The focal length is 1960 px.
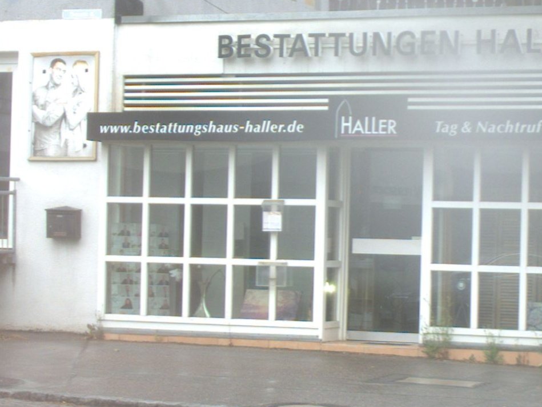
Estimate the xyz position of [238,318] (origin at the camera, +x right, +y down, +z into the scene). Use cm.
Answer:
(-36, 126, 2171)

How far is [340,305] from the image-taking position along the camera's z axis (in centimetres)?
2121

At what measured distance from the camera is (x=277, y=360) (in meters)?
19.7

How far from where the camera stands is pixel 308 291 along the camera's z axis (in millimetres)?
22079

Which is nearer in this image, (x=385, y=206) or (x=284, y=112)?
(x=284, y=112)

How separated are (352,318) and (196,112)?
3.00 m

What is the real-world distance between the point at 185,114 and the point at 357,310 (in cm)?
293

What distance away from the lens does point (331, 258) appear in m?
21.2

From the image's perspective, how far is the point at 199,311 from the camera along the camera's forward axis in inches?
857

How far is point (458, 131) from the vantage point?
2045cm

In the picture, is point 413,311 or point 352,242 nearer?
point 352,242

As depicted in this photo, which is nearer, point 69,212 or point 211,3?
point 69,212

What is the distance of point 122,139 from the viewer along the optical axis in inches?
877

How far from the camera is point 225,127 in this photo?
70.3ft

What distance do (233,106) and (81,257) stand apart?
2.53 m

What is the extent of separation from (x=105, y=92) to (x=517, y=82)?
188 inches

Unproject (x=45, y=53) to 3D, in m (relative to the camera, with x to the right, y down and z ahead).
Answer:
(-2.66, -1.76, 23.14)

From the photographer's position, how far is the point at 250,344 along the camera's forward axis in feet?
70.9

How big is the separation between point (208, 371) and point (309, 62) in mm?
4568

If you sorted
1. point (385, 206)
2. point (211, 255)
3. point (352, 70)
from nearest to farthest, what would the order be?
point (352, 70), point (211, 255), point (385, 206)

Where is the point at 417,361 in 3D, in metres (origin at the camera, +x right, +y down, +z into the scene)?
(1.52, 1.63, 20.26)

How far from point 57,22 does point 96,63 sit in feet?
2.41

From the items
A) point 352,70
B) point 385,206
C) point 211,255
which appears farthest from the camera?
point 385,206
